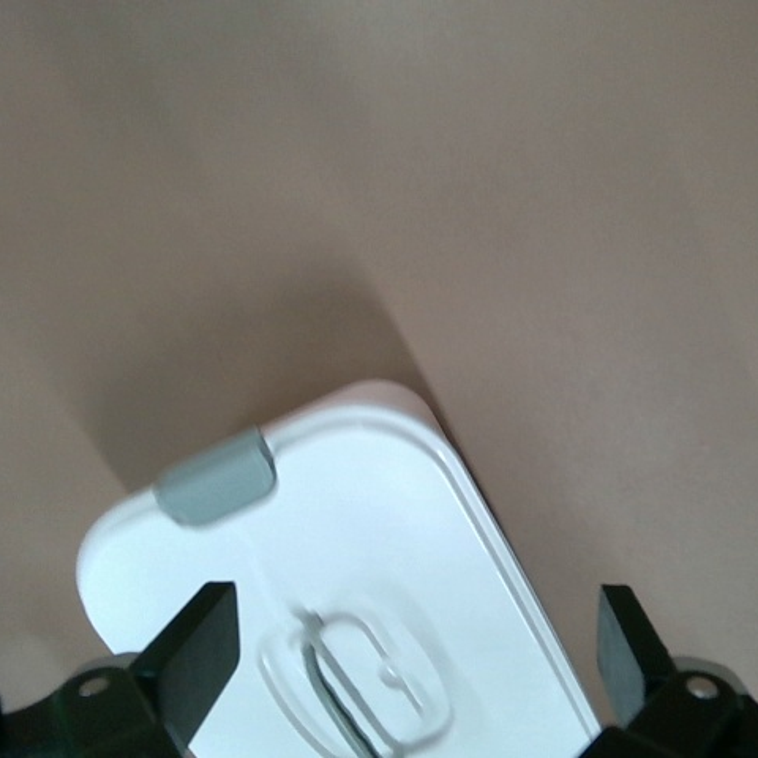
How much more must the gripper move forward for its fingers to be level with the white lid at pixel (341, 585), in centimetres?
about 17.5 cm
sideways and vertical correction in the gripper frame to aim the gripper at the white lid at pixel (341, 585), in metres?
0.055 m to the left and 0.066 m down
